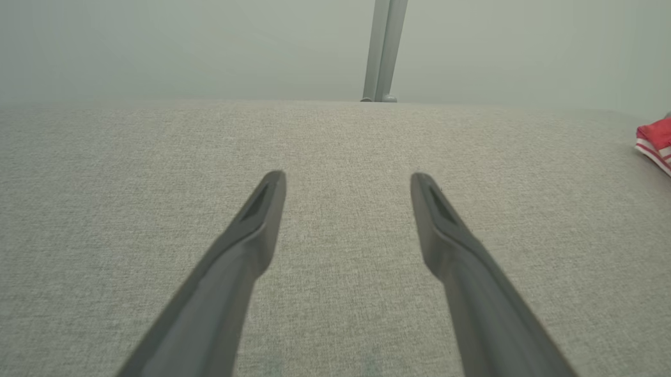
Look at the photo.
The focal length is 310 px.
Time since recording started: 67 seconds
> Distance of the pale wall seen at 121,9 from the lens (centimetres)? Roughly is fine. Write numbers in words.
fifty-four centimetres
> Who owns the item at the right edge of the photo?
The photo can't tell us who owns it.
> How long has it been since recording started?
It has been 67 seconds since recording started.
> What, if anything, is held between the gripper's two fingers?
Nothing is held between the gripper's fingers.
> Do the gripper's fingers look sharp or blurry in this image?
The gripper's fingers look blurry.
